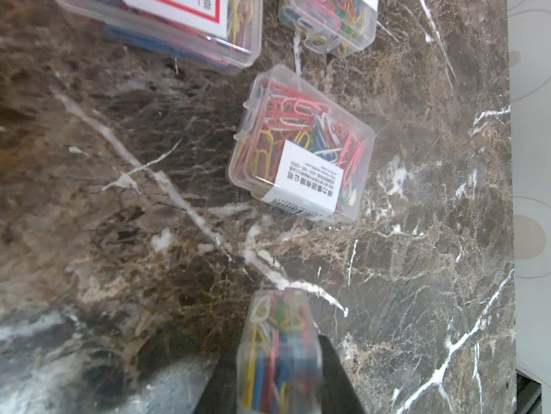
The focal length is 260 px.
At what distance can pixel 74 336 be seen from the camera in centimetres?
9.7

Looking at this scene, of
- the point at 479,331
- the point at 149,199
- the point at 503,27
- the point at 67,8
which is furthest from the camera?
the point at 503,27

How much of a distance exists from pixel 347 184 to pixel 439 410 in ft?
0.712

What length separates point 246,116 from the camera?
0.385ft

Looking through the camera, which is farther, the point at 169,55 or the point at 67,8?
the point at 169,55

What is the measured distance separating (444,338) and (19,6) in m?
0.315

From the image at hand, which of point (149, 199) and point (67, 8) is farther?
point (149, 199)

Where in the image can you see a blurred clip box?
(276, 327)

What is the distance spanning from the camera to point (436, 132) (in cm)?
21.5

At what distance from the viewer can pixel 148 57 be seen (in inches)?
4.26

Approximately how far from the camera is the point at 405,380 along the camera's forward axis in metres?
0.198

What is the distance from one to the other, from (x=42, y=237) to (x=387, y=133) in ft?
0.632

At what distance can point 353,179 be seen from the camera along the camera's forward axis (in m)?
0.134

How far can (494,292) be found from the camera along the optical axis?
0.274m

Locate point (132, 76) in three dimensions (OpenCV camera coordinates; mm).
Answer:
(-57, -49, 105)

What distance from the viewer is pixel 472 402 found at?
25.1cm

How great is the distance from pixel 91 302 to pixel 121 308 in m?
0.011

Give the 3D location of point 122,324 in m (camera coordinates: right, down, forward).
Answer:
(-0.060, 0.043, 0.105)
